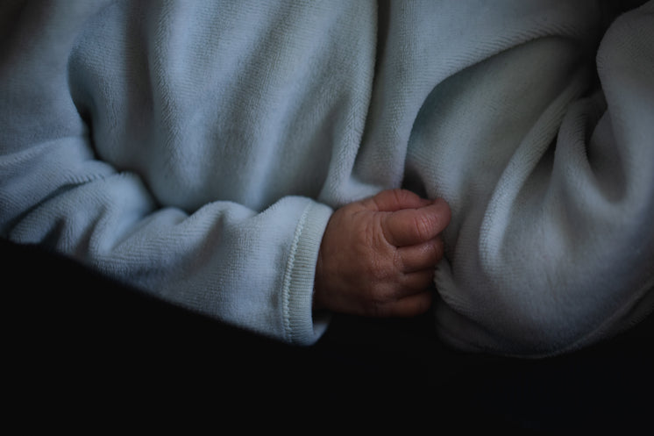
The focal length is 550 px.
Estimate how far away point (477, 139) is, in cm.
22.6
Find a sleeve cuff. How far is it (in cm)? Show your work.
Pixel: (305, 277)
Endpoints: (298, 344), (312, 202)
Apparent size = √((312 - 298)² + (344 - 202)²) = 143 px
Actual size ≈ 5.8 cm
Distance from the camera = focal length × actual size / apparent size = 550 × 5.8 / 143 = 22.3 cm
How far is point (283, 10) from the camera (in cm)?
23.1
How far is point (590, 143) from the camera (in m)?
0.21
